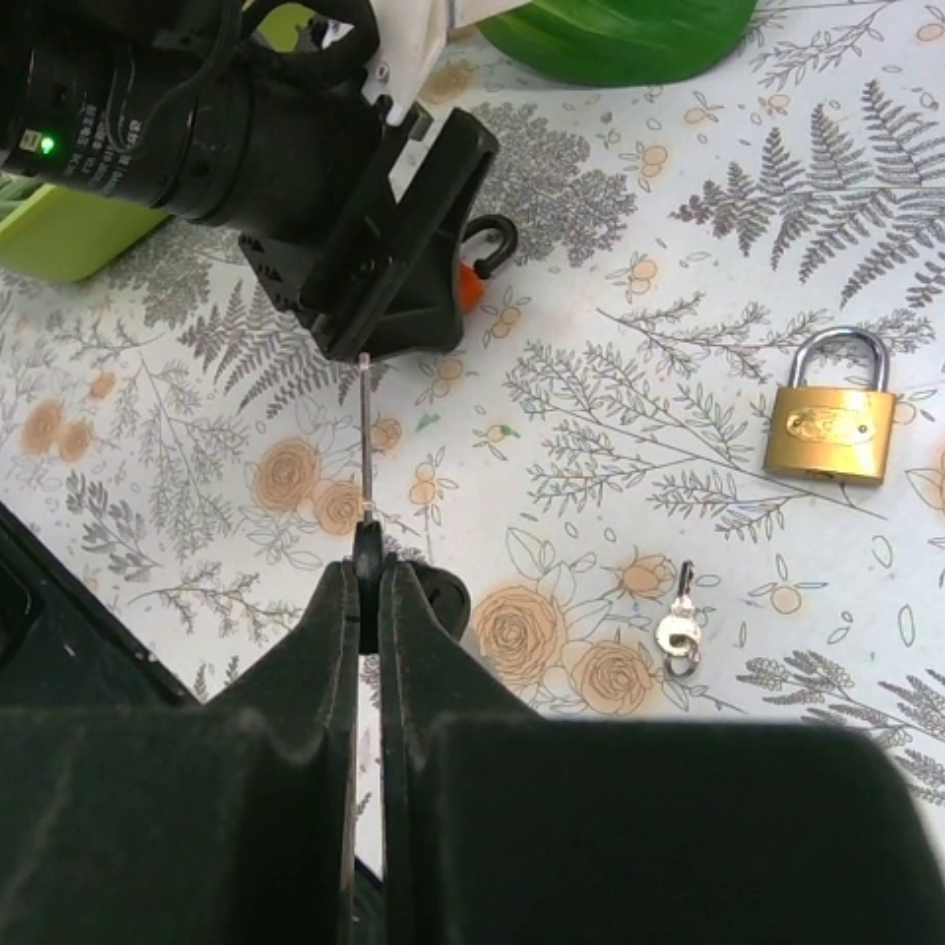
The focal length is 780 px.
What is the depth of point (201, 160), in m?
0.239
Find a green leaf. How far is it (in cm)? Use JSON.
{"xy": [579, 40], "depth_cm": 35.3}
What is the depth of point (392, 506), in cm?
35.3
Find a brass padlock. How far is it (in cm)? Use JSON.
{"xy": [827, 432], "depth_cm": 26.2}
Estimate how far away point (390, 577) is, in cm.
13.4
